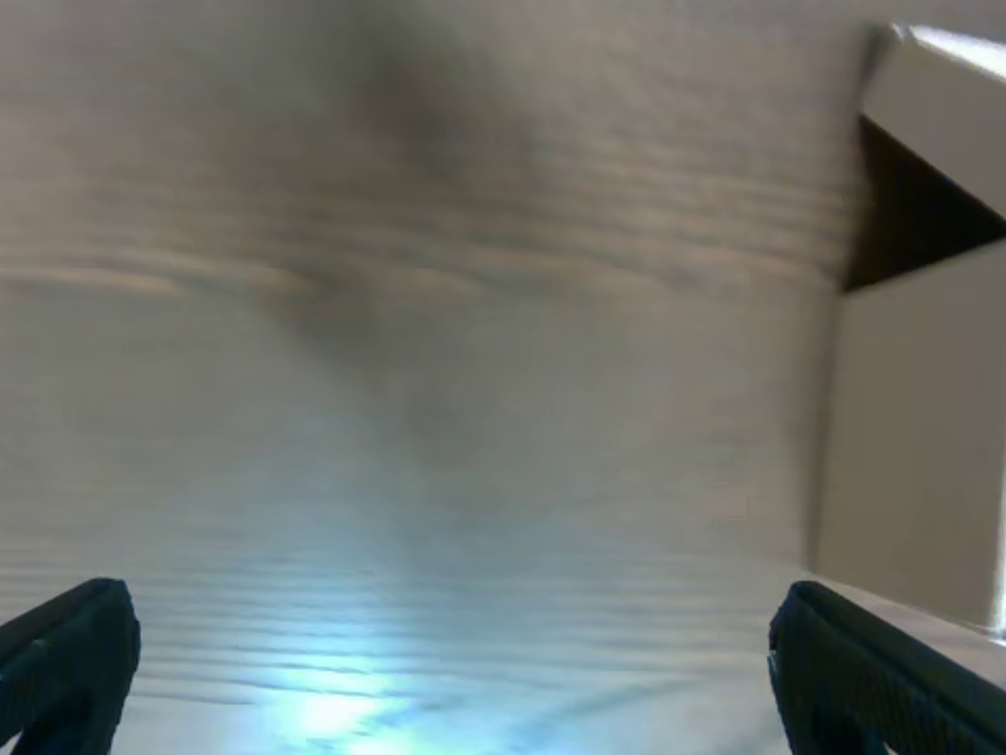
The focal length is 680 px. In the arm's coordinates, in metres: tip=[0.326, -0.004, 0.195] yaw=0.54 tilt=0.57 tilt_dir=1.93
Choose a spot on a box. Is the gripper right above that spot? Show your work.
Box: at (965, 512)
Spot straight below the gripper: (388, 505)
Offset right in the image ≈ 0.196 m
Offset up in the image ≈ 0.005 m
Image right, in the arm's axes = (cos(yaw), sin(yaw)) = (cos(0.54), sin(0.54)) = (0.858, 0.514)
Image up, in the arm's axes = (-sin(yaw), cos(yaw)) = (-0.514, 0.858)
Move = offset right × image right + offset up × image up = 0.196 × (0.858, 0.514) + 0.005 × (-0.514, 0.858) = (0.166, 0.105) m
Target = tip + move = (0.326, -0.004) + (0.166, 0.105) = (0.492, 0.101) m
Length of the move = √(0.166² + 0.105²) = 0.196 m
Lined up (within 0.02 m)? 0.196 ≥ 0.02, so no
